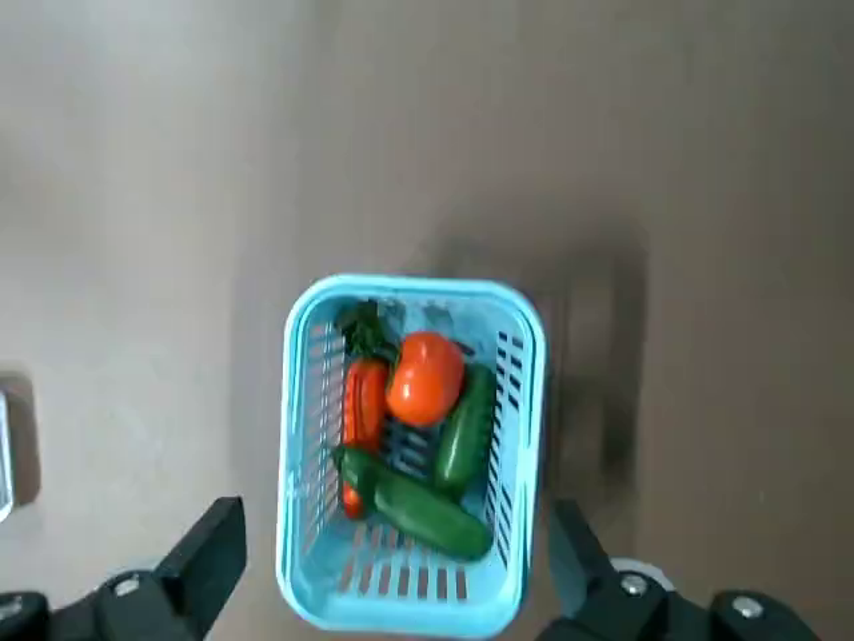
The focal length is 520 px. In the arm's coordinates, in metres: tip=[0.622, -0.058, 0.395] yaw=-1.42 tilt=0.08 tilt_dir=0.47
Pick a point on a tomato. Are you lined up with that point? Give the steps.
Tomato: at (423, 379)
Where the gripper would land: (429, 370)
Offset right in the image: about -0.005 m
Offset up in the image: about -0.008 m
Image right, in the arm's axes = (cos(yaw), sin(yaw)) = (cos(-1.42), sin(-1.42)) = (0.150, -0.989)
Image up, in the arm's axes = (-sin(yaw), cos(yaw)) = (0.989, 0.150)
Move = offset right * image right + offset up * image up = -0.005 * (0.150, -0.989) + (-0.008) * (0.989, 0.150) = (-0.009, 0.004) m
Target = tip + move = (0.622, -0.058) + (-0.009, 0.004) = (0.613, -0.054) m
Length of the move = sqrt((-0.009)^2 + 0.004^2) = 0.010 m
Lined up (within 0.02 m)? 0.010 < 0.02, so yes
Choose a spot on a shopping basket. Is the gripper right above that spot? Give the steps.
Shopping basket: at (311, 534)
Where the gripper would land: (429, 370)
Offset right in the image: about -0.104 m
Offset up in the image: about -0.141 m
Image right, in the arm's axes = (cos(yaw), sin(yaw)) = (cos(-1.42), sin(-1.42)) = (0.150, -0.989)
Image up, in the arm's axes = (-sin(yaw), cos(yaw)) = (0.989, 0.150)
Move = offset right * image right + offset up * image up = -0.104 * (0.150, -0.989) + (-0.141) * (0.989, 0.150) = (-0.155, 0.082) m
Target = tip + move = (0.622, -0.058) + (-0.155, 0.082) = (0.467, 0.024) m
Length of the move = sqrt((-0.155)^2 + 0.082^2) = 0.175 m
Lined up (within 0.02 m)? 0.175 >= 0.02, so no
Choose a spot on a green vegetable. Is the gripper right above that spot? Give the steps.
Green vegetable: at (430, 512)
Where the gripper would land: (429, 370)
Offset right in the image: about -0.001 m
Offset up in the image: about -0.131 m
Image right, in the arm's axes = (cos(yaw), sin(yaw)) = (cos(-1.42), sin(-1.42)) = (0.150, -0.989)
Image up, in the arm's axes = (-sin(yaw), cos(yaw)) = (0.989, 0.150)
Move = offset right * image right + offset up * image up = -0.001 * (0.150, -0.989) + (-0.131) * (0.989, 0.150) = (-0.130, -0.019) m
Target = tip + move = (0.622, -0.058) + (-0.130, -0.019) = (0.492, -0.077) m
Length of the move = sqrt((-0.130)^2 + (-0.019)^2) = 0.131 m
Lined up (within 0.02 m)? 0.131 >= 0.02, so no
